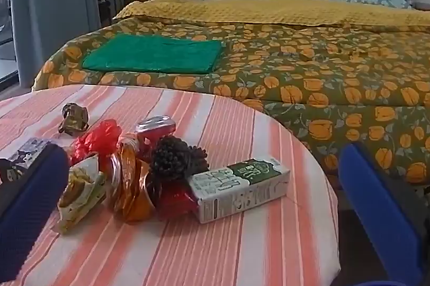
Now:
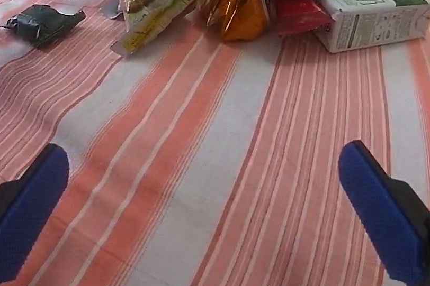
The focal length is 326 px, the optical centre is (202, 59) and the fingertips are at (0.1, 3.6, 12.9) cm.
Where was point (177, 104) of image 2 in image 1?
[96, 267]
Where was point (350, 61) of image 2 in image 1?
[216, 228]
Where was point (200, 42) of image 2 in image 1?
[111, 222]
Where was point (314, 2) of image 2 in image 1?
[185, 192]
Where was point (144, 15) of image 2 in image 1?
[70, 209]
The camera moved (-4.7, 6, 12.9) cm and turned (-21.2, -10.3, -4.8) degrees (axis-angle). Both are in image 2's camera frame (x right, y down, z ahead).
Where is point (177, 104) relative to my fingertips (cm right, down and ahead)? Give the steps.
Match in image 1: (96, 267)
Lens distortion: too large to triangulate
Depth by eye ≈ 20.3 cm
Right of the camera = (x − centre x) × depth / focal length = (177 − 202) × 20.3 / 326 = -1.6 cm
Down from the camera = (y − centre y) × depth / focal length = (104 − 59) × 20.3 / 326 = 2.8 cm
Offset = (right, down, depth) − fingertips = (-1.6, 2.8, 20.3) − (0.1, 3.6, 12.9) = (-1.7, -0.8, 7.4) cm
Between the fingers? no
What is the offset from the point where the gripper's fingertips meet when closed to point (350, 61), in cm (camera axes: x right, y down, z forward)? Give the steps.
Match in image 1: (216, 228)
Lens distortion: too large to triangulate
Depth by eye ≈ 23.6 cm
Right of the camera ≈ 11.6 cm
Down from the camera ≈ 0.2 cm
Offset = (right, down, depth) − fingertips = (11.6, 0.2, 23.6) − (0.1, 3.6, 12.9) = (11.5, -3.4, 10.7) cm
Between the fingers? no
